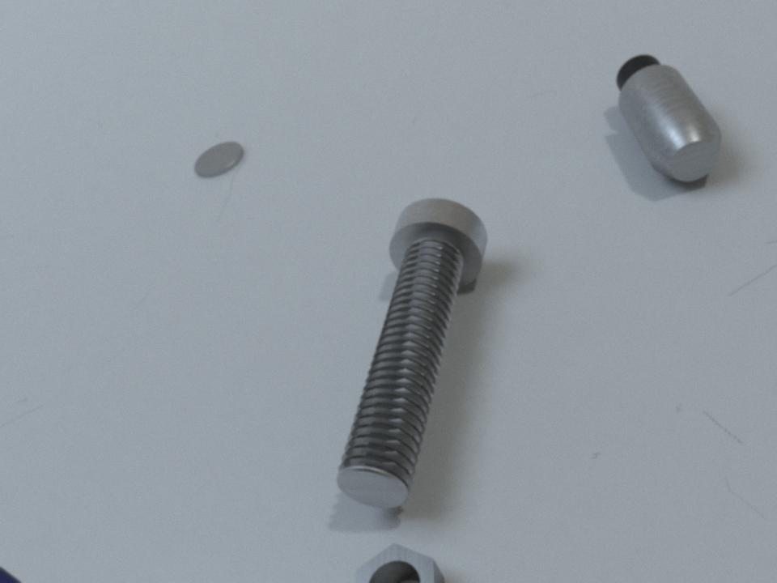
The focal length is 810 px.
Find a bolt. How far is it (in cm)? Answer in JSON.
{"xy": [409, 348], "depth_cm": 18.5}
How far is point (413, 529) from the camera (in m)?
0.173
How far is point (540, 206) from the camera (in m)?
0.233
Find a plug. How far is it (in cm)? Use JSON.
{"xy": [668, 119], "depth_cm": 21.2}
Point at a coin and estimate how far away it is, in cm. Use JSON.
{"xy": [218, 159], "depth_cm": 30.8}
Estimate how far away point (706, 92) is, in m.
0.246
